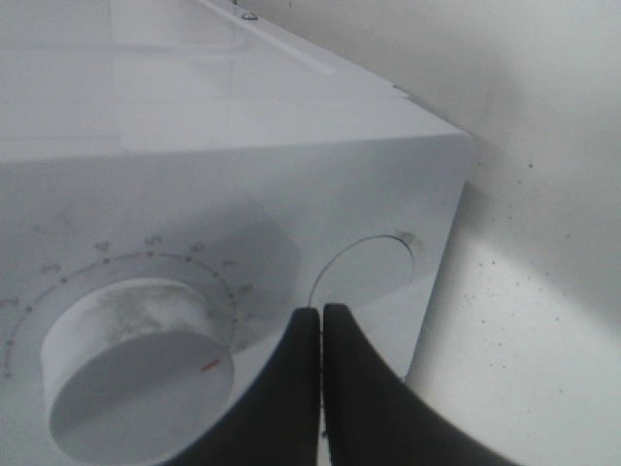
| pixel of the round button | (369, 272) |
